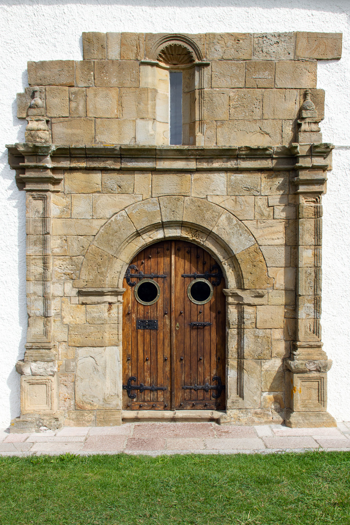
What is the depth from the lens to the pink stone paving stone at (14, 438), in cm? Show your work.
Edges: (2, 442), (29, 434)
Physical span across the view ≈ 30.2 cm
Span in the image = √((29 − 2)² + (442 − 434)²) = 28 px
Focal length ≈ 370 px
Depth = focal length × physical span / span in the image = 370 × 30.2 / 28 = 399.1 cm
